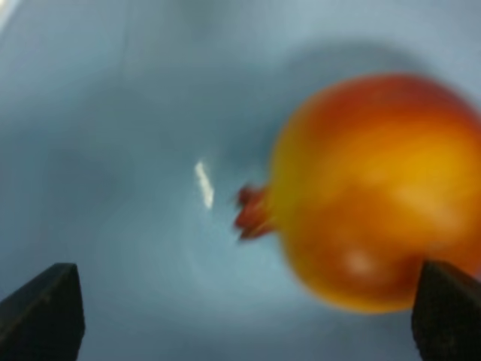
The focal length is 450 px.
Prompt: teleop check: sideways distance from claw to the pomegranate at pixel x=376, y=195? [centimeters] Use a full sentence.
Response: Taken left-right from the claw, the pomegranate at pixel x=376, y=195 is located 3 cm right.

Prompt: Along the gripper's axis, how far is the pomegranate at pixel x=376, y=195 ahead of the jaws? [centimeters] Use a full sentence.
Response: The gripper's remaining advance to be level with the pomegranate at pixel x=376, y=195 is 2 cm.

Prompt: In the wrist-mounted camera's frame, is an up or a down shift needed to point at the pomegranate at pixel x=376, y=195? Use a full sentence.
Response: In the gripper's camera frame, the direction toward the pomegranate at pixel x=376, y=195 is up.

